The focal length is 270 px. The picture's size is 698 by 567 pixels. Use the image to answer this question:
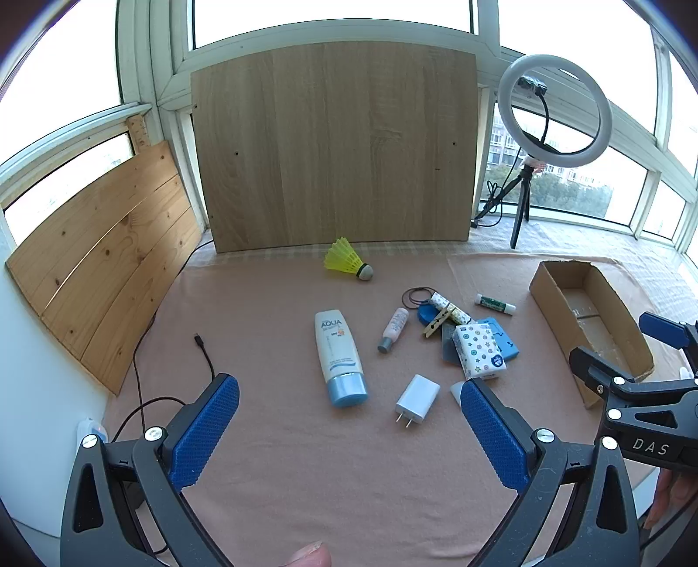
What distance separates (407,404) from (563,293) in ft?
1.304

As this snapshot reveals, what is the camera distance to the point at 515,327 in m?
0.365

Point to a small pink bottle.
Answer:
[393,329]

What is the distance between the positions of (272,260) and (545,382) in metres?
0.517

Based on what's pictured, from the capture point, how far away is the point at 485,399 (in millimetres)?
88

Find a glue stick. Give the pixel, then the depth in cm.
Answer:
[495, 303], 38.6 cm

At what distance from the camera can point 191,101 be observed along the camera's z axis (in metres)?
0.352

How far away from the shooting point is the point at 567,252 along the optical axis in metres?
0.516

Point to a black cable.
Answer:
(201, 346)

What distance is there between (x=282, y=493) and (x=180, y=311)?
356 millimetres

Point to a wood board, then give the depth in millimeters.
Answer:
[333,148], 434 millimeters

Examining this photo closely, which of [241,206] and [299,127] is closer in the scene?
[299,127]

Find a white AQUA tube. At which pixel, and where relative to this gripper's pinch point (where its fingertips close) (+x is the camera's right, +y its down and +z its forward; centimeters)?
(337, 356), offset (-1.5, 3.6, 18.6)

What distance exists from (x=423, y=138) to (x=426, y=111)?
0.055m

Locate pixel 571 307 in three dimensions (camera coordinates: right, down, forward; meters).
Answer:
(0.415, 0.018, 0.378)

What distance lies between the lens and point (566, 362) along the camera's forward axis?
0.306 m

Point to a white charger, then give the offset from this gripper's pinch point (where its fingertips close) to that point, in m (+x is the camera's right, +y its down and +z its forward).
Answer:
[416, 400], offset (0.073, 0.079, 0.146)

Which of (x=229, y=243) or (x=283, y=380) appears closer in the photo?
(x=283, y=380)

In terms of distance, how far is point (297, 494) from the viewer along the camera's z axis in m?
0.222

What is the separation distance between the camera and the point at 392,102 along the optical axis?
0.384m

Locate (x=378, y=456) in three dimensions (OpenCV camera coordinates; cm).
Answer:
(2.9, 17.2, 25.3)

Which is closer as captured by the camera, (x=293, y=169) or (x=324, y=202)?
(x=293, y=169)

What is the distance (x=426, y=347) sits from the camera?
0.352 m
